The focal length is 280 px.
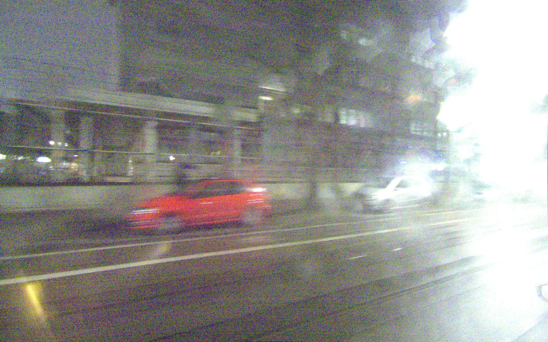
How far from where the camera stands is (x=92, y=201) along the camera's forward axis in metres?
10.6

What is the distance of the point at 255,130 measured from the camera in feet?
79.4

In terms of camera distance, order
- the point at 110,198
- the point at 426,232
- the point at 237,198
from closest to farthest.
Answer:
1. the point at 426,232
2. the point at 237,198
3. the point at 110,198

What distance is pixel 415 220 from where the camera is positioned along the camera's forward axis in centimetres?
924

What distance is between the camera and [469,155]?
39727mm

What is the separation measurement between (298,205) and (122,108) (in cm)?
1175

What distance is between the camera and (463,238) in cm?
668

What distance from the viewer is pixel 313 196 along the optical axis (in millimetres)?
10562

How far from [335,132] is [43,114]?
23.4 meters

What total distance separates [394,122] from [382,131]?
11.9 meters

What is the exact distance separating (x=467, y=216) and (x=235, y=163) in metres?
14.8

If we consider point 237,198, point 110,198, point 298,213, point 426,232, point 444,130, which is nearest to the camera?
point 426,232

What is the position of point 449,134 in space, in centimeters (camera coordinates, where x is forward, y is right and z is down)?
(1593, 984, -210)

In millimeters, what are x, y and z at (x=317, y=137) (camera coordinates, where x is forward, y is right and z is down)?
(10498, 1549, -1284)

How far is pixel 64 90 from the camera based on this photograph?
1514cm

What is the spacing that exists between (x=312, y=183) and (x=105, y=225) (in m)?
6.81

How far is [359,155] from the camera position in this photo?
3112 cm

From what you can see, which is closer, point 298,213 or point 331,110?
point 298,213

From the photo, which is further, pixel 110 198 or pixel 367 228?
pixel 110 198

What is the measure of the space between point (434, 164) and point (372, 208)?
100 feet

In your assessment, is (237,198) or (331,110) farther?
(331,110)

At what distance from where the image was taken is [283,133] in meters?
23.8

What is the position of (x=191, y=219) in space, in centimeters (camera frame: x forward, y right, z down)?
(769, -230, 122)
